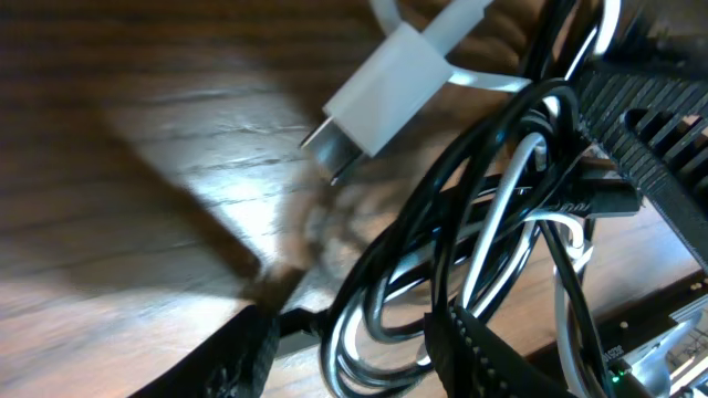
Q: How far off is the surface at (637, 164) from whoever took this picture? Reply in plain English.
A: The depth of the surface at (637, 164) is 9.4 centimetres.
Q: How far do you reckon the surface at (450, 327) is from the surface at (320, 127)? Reply in plain English.
A: The direct distance between the surface at (450, 327) and the surface at (320, 127) works out to 5.8 centimetres.
Q: In this picture, how far from the camera is the surface at (617, 224)? Reply in plain English.
A: The surface at (617, 224) appears at a camera distance of 19.2 centimetres.
Q: As seen in the photo, which lies farther from the camera: the surface at (309, 87) or the surface at (314, 327)? Reply in plain English.
A: Comparing how far the surface at (309, 87) and the surface at (314, 327) are from the camera, the farther is the surface at (314, 327).
Q: What's the 3D distance the surface at (314, 327) to the surface at (309, 87)? Reply in plain English.
A: The Euclidean distance from the surface at (314, 327) to the surface at (309, 87) measures 7.8 centimetres.
Q: Estimate the camera's range to the surface at (450, 327). Reply in plain English.
A: Relative to the camera, the surface at (450, 327) sits at a depth of 8.9 centimetres.
Q: If you stretched a string from the surface at (637, 164) straight to the surface at (617, 224), how long would it be? Reply in plain English.
A: Measured point to point, the surface at (637, 164) and the surface at (617, 224) are 12.1 centimetres apart.
